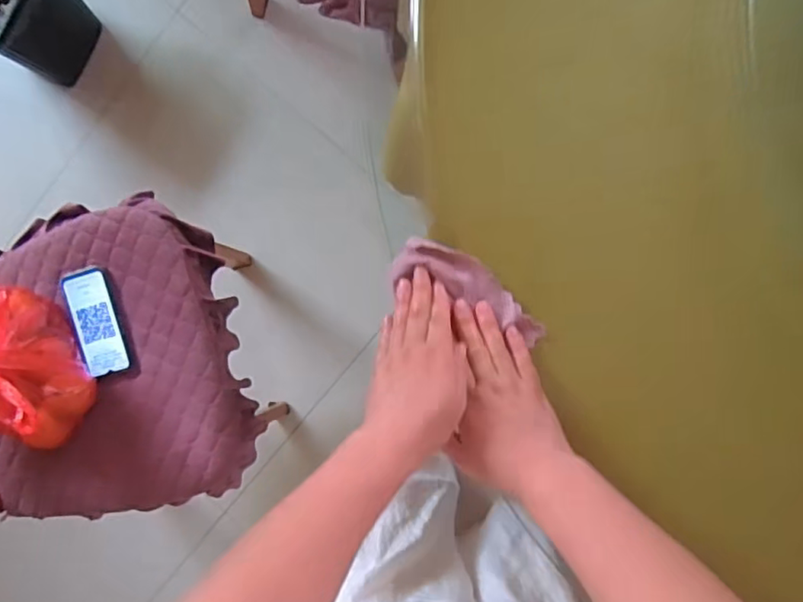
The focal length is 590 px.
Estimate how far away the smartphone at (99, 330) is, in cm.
90.6
